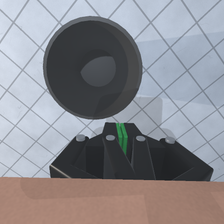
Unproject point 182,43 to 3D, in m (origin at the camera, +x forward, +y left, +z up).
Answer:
(0.213, -0.104, 0.101)

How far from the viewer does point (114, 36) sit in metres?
0.13

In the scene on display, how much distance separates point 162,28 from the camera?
0.20 meters

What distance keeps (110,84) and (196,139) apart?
0.643 ft

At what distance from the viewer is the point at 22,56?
20.6 centimetres

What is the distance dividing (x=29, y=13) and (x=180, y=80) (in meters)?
0.24

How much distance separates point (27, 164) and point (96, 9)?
11.92 inches

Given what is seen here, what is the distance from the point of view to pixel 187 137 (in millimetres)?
269

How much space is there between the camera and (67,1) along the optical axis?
187mm

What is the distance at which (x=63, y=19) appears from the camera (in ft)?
0.63

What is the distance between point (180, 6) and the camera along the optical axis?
0.646 ft

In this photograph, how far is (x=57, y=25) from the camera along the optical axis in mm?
195

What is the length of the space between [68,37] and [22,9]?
0.13 metres

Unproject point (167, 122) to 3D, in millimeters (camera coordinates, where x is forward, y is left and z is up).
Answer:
(256, -99, -18)

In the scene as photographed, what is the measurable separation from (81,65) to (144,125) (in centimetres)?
15.0

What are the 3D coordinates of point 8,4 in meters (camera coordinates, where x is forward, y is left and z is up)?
(0.183, 0.143, 0.147)

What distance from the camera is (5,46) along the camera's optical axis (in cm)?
20.0
